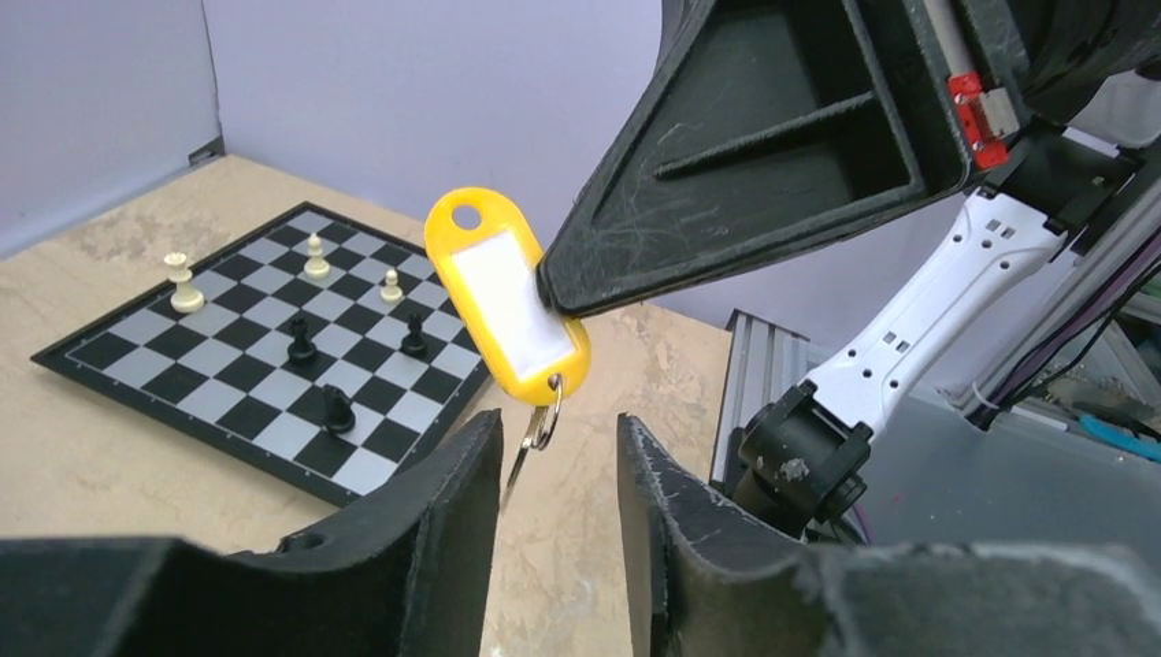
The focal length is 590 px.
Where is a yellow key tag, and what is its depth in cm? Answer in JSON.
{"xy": [508, 315], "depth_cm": 11.8}
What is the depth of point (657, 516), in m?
0.09
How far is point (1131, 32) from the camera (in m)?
0.15
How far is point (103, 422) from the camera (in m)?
0.46
